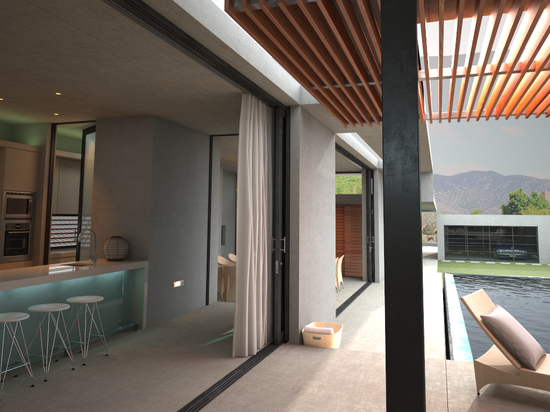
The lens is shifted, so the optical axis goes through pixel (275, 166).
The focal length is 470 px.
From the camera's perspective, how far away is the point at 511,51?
3.86 m

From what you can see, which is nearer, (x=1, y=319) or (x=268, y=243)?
(x=1, y=319)

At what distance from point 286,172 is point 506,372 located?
10.5 ft

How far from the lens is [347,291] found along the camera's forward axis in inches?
463

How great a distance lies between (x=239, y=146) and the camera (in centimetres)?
540

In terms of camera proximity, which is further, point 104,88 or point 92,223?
point 92,223

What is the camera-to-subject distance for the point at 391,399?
5.23 feet

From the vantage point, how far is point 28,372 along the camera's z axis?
13.7 ft

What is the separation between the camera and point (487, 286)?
13.0 m

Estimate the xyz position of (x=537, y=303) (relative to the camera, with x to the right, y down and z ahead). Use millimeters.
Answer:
(5804, 3038, 10499)

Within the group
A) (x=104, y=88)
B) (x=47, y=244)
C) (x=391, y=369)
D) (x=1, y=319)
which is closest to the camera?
(x=391, y=369)

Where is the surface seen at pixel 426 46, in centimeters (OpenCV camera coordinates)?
(110, -87, 344)

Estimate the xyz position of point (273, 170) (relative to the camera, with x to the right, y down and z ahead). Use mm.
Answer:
(-17, 60, 6102)

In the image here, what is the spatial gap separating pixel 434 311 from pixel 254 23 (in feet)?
26.1

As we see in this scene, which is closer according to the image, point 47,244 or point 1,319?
point 1,319

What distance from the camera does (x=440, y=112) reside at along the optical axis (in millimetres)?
5581

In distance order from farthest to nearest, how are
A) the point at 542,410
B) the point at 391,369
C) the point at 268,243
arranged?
the point at 268,243 → the point at 542,410 → the point at 391,369

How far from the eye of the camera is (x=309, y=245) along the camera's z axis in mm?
6322

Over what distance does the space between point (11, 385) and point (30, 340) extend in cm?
66

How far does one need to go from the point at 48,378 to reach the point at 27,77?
9.85 feet

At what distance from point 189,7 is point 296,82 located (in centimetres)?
268

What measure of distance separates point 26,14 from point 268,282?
12.8 ft

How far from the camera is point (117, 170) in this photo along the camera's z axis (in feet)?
22.5
